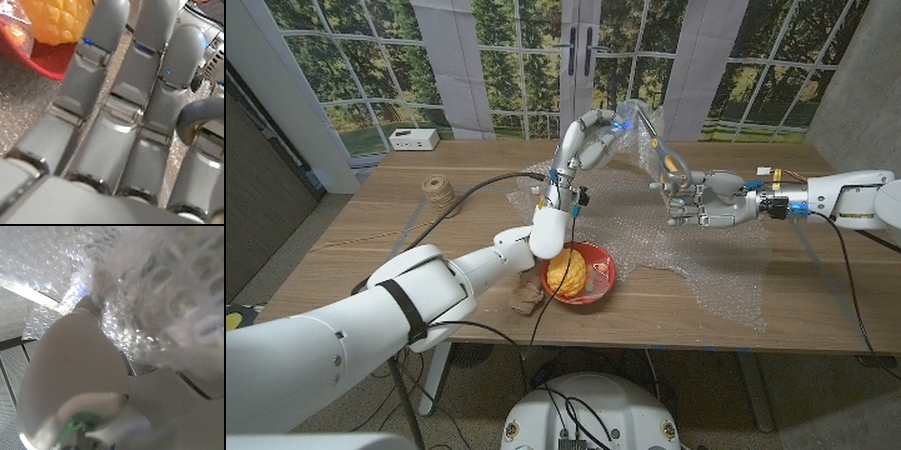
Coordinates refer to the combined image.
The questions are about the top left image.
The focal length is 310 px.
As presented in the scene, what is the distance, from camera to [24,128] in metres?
0.353

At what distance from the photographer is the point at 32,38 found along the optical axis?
0.328m

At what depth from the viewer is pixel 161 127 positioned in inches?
4.53

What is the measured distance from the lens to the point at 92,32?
0.115 m

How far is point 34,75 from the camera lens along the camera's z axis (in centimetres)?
37.4

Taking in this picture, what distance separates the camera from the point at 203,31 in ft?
1.075

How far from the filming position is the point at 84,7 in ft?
1.097

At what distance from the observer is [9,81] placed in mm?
340

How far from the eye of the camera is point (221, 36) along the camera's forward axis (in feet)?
1.077
